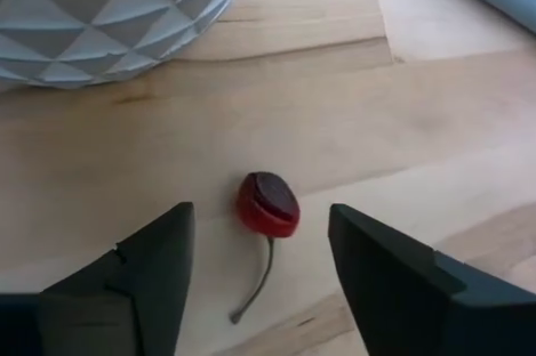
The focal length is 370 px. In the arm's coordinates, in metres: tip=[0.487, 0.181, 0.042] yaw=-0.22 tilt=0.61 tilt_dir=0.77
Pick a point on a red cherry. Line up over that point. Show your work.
Red cherry: pixel (268, 204)
Spot straight below the gripper: (250, 217)
Error right in the image ≈ 0.004 m
Error up in the image ≈ 0.004 m
Image right, in the arm's axes = (cos(yaw), sin(yaw)) = (cos(-0.22), sin(-0.22)) = (0.976, -0.218)
Image up, in the arm's axes = (-sin(yaw), cos(yaw)) = (0.218, 0.976)
Move = error right × image right + error up × image up = 0.004 × (0.976, -0.218) + 0.004 × (0.218, 0.976) = (0.005, 0.003) m
Target = tip + move = (0.487, 0.181) + (0.005, 0.003) = (0.492, 0.184) m
Length of the move = √(0.005² + 0.003²) = 0.006 m
Lined up before the move (within 0.02 m)? 0.006 < 0.02, so yes
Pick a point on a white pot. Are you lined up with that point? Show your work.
White pot: pixel (55, 8)
Spot straight below the gripper: (250, 217)
Error right in the image ≈ -0.056 m
Error up in the image ≈ 0.036 m
Image right, in the arm's axes = (cos(yaw), sin(yaw)) = (cos(-0.22), sin(-0.22)) = (0.976, -0.218)
Image up, in the arm's axes = (-sin(yaw), cos(yaw)) = (0.218, 0.976)
Move = error right × image right + error up × image up = -0.056 × (0.976, -0.218) + 0.036 × (0.218, 0.976) = (-0.047, 0.047) m
Target = tip + move = (0.487, 0.181) + (-0.047, 0.047) = (0.440, 0.228) m
Length of the move = √((-0.047)² + 0.047²) = 0.066 m
Lined up (within 0.02 m)? 0.066 ≥ 0.02, so no
